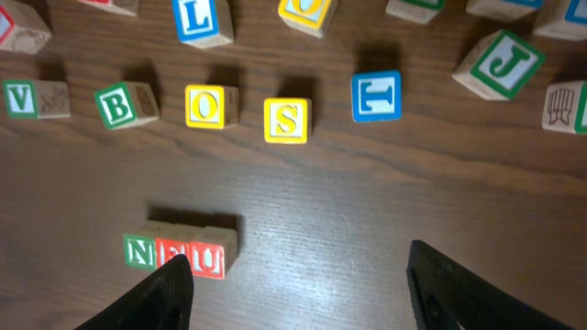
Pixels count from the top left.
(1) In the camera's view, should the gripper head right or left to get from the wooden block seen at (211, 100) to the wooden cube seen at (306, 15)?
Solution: Right
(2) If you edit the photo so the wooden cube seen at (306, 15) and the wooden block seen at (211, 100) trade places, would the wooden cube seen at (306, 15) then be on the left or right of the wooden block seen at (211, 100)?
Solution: Left
